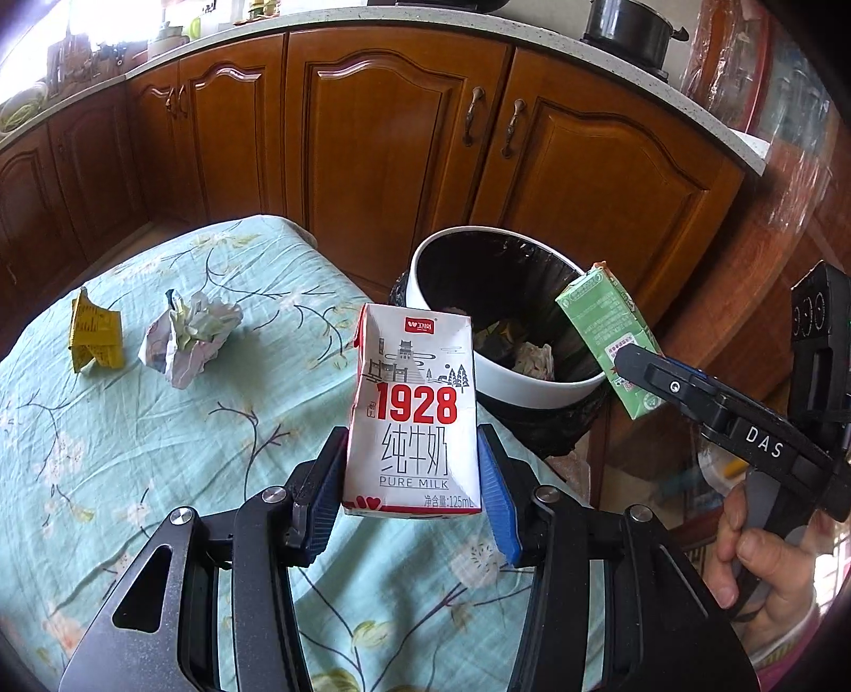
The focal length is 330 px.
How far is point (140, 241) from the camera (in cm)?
101.2
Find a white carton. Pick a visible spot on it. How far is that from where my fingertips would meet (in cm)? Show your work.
Where the fingertips would meet: pixel (408, 435), depth ≈ 13.1 cm
White carton: pixel (412, 462), depth ≈ 10.6 cm
Ahead = object depth - fingertip depth = 10.6 - 13.1 = -2.5 cm
Right of the fingertips ≈ 0.1 cm
Down from the fingertips ≈ 0.3 cm
Total distance = √(ahead² + right² + down²) = √((-2.5)² + 0.1² + 0.3²) = 2.5 cm
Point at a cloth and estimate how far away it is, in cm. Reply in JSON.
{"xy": [403, 604], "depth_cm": 13.0}
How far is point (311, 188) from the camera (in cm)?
66.9
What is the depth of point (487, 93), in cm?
39.8
